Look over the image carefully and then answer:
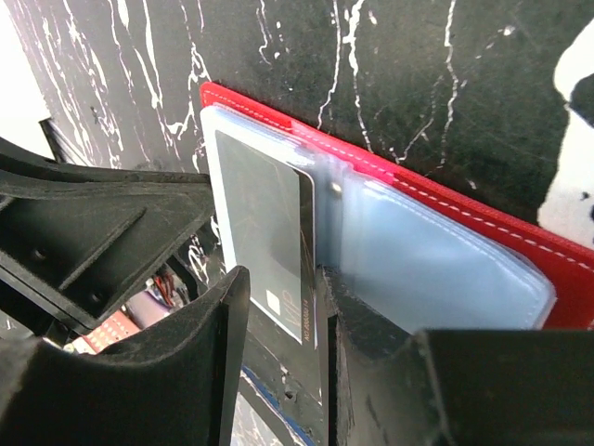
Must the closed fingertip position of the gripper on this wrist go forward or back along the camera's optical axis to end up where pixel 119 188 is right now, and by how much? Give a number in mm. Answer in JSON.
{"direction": "forward", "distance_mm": 26}

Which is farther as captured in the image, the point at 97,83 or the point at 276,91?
the point at 97,83

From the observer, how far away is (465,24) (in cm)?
8.1

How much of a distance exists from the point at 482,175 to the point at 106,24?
0.23 m

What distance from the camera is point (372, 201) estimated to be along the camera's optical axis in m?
0.11

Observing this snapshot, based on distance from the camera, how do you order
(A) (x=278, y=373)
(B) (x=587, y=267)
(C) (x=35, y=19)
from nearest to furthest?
(B) (x=587, y=267) → (A) (x=278, y=373) → (C) (x=35, y=19)

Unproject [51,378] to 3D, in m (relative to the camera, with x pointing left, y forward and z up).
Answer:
(0.023, 0.037, -0.014)

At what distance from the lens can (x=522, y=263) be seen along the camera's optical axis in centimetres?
8.9

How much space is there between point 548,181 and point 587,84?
2.0 cm

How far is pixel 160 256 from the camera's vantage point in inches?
7.33

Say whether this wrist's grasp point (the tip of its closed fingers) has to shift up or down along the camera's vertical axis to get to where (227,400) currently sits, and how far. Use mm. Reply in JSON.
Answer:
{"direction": "down", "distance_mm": 29}

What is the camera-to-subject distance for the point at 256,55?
0.452ft

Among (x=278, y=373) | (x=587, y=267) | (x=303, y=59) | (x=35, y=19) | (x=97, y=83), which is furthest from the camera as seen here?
(x=35, y=19)

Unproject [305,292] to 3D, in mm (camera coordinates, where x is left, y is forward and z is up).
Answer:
(-3, 155, -27)

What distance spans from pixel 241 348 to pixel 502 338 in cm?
10.9

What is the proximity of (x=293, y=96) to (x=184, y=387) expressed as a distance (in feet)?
0.32

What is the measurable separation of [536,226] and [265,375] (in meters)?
0.24

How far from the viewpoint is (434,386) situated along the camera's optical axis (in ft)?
0.11

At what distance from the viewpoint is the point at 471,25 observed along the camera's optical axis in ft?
0.26

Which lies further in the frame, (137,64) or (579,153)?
(137,64)

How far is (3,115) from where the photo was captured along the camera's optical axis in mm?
536

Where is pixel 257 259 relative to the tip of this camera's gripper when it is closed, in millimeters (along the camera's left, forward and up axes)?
(11, 24, 3)

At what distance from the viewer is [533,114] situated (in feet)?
0.26

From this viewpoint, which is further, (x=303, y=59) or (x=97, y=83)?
(x=97, y=83)

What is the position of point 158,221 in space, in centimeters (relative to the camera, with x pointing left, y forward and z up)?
(6.4, 18.5, 0.1)

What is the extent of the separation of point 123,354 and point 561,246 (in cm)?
8.8

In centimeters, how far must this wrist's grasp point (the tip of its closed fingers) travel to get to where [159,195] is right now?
7.2
